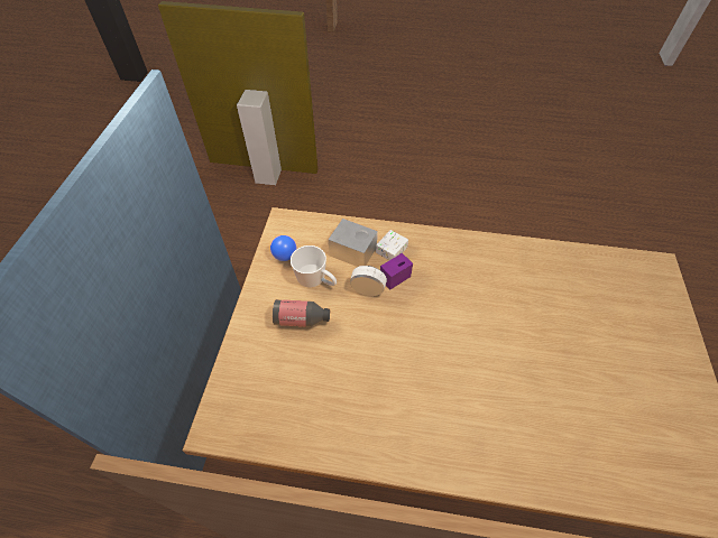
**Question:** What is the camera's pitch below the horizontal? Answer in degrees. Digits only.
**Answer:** 54

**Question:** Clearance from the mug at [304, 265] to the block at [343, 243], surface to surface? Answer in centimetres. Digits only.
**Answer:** 3.6

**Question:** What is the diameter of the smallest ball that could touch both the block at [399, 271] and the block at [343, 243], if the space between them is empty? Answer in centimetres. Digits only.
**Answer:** 5.0

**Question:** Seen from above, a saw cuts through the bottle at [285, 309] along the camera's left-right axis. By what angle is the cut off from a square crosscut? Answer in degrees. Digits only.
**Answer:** 87

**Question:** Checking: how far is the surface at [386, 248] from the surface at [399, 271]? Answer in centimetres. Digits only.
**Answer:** 9.9

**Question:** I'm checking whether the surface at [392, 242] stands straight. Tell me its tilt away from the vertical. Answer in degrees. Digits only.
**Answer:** 90

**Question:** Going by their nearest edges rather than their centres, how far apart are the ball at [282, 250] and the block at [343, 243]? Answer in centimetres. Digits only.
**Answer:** 8.3

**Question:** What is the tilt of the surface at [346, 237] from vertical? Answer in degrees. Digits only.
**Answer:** 90

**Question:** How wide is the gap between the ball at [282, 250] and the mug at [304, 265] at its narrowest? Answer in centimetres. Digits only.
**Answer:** 2.1

